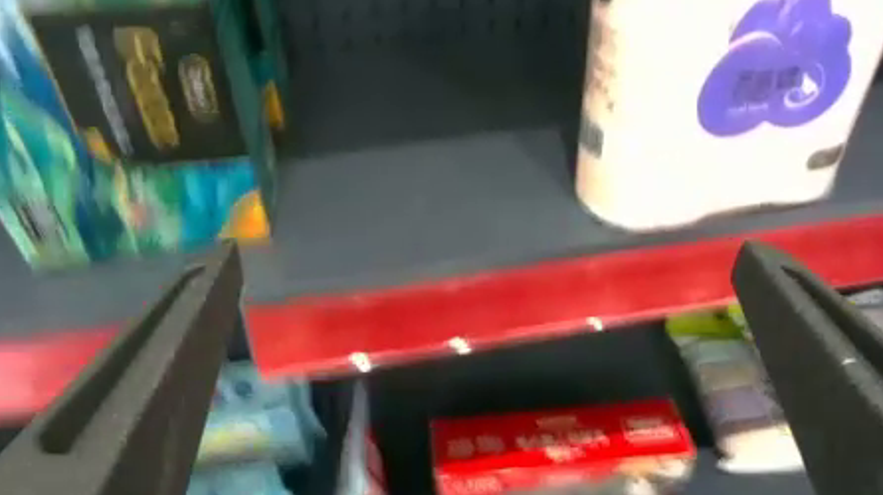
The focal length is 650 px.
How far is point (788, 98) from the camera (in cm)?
33.0
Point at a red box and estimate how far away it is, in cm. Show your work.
Location: (573, 466)
Edge pixels: (436, 480), (693, 456)
Apparent size = sqrt((693 - 436)**2 + (480 - 456)**2) = 258 px
Actual size ~ 24.0 cm
Distance = focal length * actual size / apparent size = 650 * 24.0 / 258 = 60.5 cm
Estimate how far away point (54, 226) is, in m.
0.357
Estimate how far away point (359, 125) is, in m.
0.482
